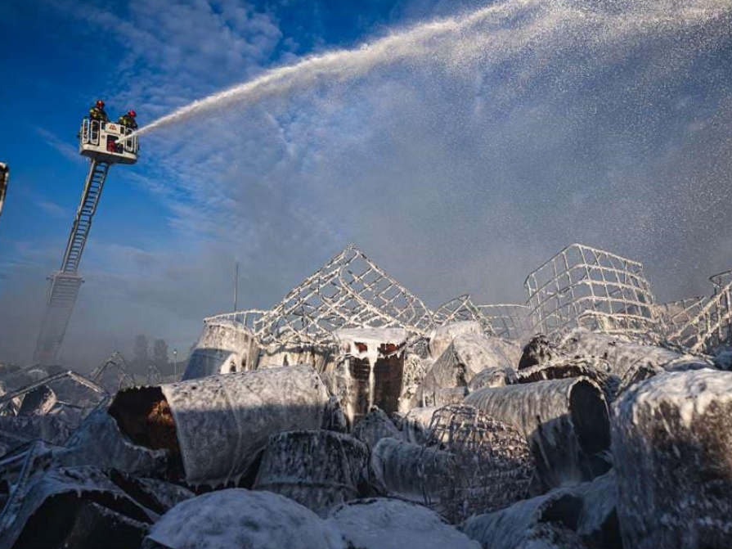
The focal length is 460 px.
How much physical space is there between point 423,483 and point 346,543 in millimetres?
2295

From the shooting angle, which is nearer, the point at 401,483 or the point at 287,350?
the point at 401,483

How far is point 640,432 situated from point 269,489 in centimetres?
289

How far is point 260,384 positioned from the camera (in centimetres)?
464

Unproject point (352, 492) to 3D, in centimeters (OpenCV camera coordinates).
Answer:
(-10, 182, 373)

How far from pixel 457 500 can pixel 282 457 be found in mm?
1625

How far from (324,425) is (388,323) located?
7.24 metres

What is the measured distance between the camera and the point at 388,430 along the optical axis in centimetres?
586

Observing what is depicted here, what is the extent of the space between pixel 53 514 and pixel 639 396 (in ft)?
9.12

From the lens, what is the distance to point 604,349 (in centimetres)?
630

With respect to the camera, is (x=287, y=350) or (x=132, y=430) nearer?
(x=132, y=430)

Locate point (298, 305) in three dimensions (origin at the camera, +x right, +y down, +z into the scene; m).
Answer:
(-1.72, 0.87, 12.24)

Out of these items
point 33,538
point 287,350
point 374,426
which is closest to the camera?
point 33,538

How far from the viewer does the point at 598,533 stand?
2.29m

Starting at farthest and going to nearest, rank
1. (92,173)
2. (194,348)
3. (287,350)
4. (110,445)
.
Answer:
1. (92,173)
2. (194,348)
3. (287,350)
4. (110,445)

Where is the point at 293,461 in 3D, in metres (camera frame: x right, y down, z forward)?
(-0.58, 1.54, 3.71)

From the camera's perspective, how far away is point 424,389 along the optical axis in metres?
9.21

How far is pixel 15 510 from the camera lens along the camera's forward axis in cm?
239

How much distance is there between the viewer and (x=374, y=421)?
6.01 m

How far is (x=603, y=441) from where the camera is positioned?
440 cm

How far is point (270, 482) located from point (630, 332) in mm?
8341

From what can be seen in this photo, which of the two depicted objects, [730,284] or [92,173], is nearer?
[730,284]

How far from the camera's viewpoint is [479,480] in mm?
4018
